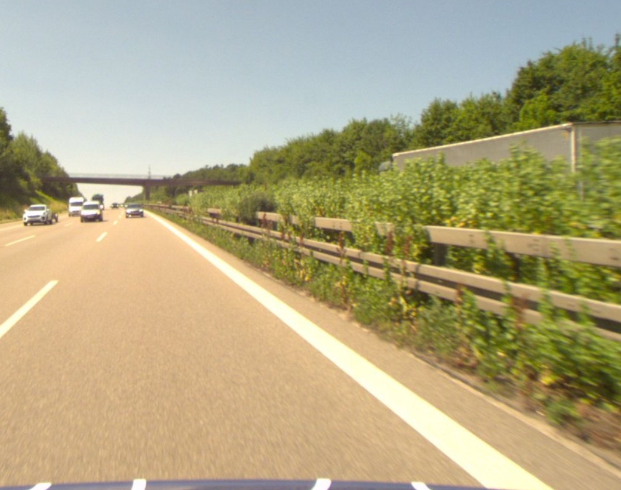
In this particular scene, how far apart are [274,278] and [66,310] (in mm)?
4420

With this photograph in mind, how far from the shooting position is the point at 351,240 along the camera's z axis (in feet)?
29.9

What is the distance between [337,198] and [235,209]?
7.19 meters

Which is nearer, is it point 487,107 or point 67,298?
point 67,298

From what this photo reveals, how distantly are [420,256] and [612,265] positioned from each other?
2.40 meters

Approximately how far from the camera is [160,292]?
381 inches

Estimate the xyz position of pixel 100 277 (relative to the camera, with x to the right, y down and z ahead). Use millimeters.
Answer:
(-4670, 762, 11405)

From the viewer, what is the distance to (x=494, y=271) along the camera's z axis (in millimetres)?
8039

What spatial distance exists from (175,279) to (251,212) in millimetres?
5223

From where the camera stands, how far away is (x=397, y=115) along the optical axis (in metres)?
66.5

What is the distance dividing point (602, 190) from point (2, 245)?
21104 millimetres

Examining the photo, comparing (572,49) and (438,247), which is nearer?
(438,247)

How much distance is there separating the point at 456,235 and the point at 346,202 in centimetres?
388

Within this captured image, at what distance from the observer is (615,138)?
71.5 ft

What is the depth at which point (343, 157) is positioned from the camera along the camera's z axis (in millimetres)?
77148

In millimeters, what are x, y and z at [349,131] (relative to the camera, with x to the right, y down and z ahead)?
(4033, -15029, 76067)

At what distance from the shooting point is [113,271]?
12.4 m

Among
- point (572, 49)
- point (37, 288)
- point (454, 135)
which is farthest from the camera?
point (454, 135)

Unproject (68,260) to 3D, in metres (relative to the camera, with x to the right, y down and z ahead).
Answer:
(-7.03, 0.52, 14.70)

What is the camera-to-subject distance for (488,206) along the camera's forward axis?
23.4 ft

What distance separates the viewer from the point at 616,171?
4775mm

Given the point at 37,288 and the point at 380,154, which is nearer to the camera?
the point at 37,288

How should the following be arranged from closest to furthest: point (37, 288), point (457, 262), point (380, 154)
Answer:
point (457, 262) → point (37, 288) → point (380, 154)
